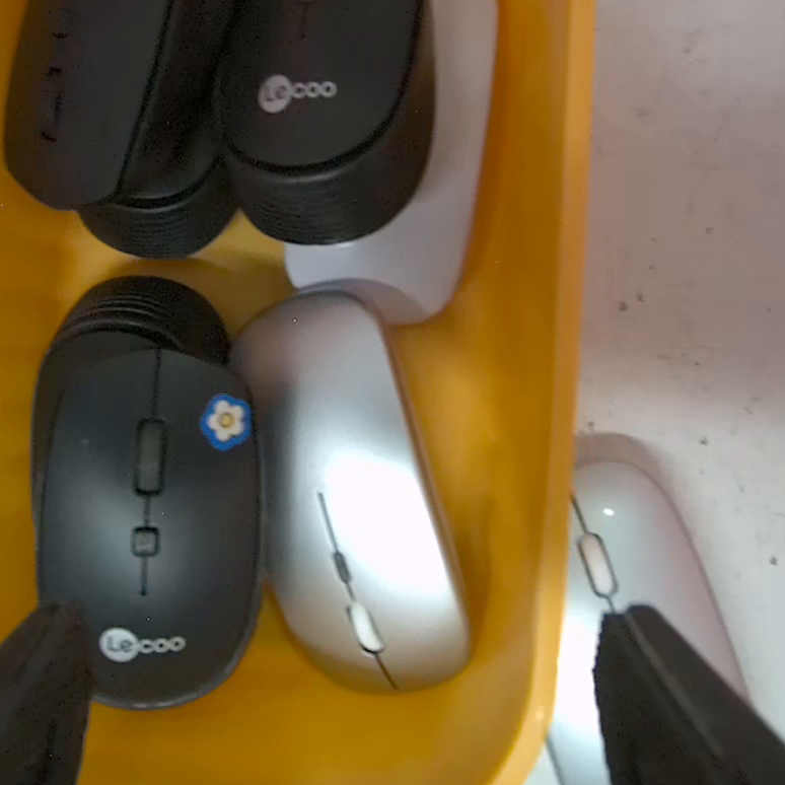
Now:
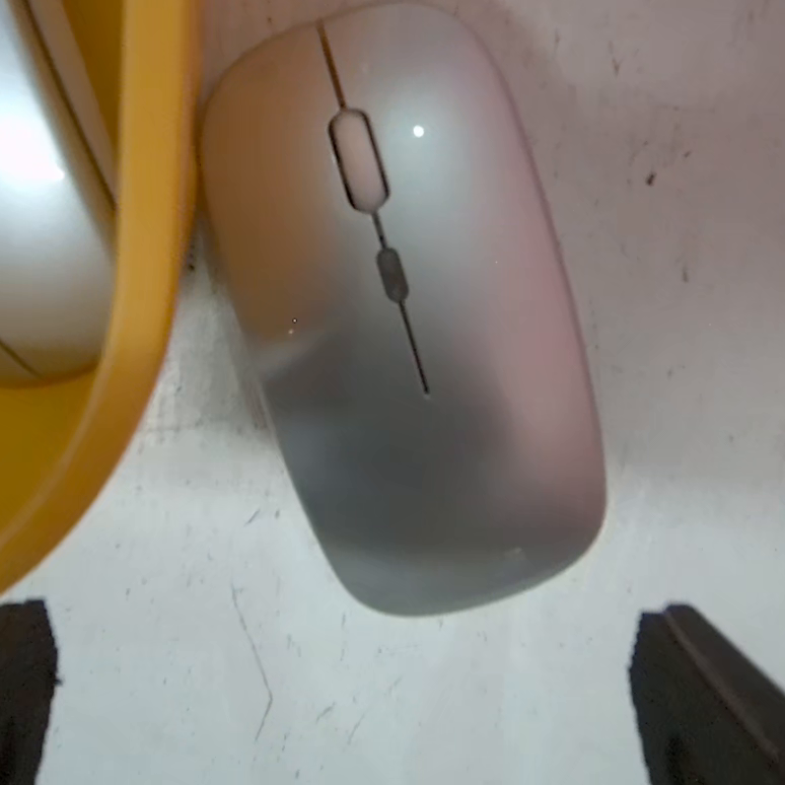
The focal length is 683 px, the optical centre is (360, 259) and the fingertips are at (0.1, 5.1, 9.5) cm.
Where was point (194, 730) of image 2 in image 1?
out of view
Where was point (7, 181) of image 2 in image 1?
[415, 582]
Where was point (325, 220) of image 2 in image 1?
[578, 600]
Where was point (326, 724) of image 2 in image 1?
out of view
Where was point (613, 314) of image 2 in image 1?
[759, 653]
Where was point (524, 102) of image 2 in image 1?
[686, 516]
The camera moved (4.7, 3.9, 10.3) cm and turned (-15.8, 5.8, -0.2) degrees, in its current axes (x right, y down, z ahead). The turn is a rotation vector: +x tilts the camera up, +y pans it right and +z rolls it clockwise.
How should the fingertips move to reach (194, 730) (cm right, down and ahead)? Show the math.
In image 1: out of view, so can't triangulate
Depth: about 15.8 cm
Right of the camera: about -3.8 cm
Down from the camera: about 10.2 cm
From the fingertips = (right, down, depth) - fingertips = (-3.8, 10.2, 15.8) - (0.1, 5.1, 9.5) = (-3.9, 5.1, 6.3) cm
Would the fingertips close on that exact spot? no
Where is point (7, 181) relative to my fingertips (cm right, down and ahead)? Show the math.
In image 1: (415, 582)
Lens distortion: small
Corrected for the turn = (415, 582) rotated by (15.8, -5.8, 0.2) degrees = (343, 373)
Parallax in x = 343 - 7 = 336 px
Pixels from centre = 343 - 360 = -17 px
Depth = (focal length * move right - pixels from centre * move ahead) / parallax = (683 * 4.7 - (-17) * 10.3) / 336 = (3210.1 - (-175.1)) / 336 = 3385.2 / 336 = 10.1 cm
Right of the camera = (x - centre x) * depth / focal length = (7 - 360) * 10.1 / 683 = -5.2 cm
Down from the camera = (y - centre y) * depth / focal length = (181 - 259) * 10.1 / 683 = -1.2 cm
From the fingertips = (right, down, depth) - fingertips = (-5.2, -1.2, 10.1) - (0.1, 5.1, 9.5) = (-5.3, -6.3, 0.6) cm
Would the fingertips close on that exact spot? no
